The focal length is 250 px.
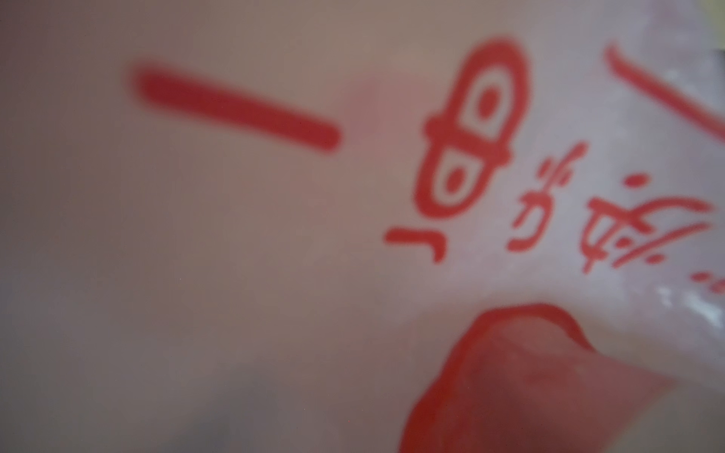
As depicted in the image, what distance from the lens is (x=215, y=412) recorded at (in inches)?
2.65

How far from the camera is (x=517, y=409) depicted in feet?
0.235

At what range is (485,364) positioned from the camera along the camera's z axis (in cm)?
8.7

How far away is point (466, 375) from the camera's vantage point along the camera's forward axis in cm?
9.0

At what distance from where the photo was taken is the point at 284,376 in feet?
0.248

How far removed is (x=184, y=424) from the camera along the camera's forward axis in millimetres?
67

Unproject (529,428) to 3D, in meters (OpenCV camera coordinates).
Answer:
(0.038, 0.047, 0.061)

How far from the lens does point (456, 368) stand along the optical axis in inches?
3.57

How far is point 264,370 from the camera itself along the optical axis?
0.242 feet

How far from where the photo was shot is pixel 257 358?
2.88 inches
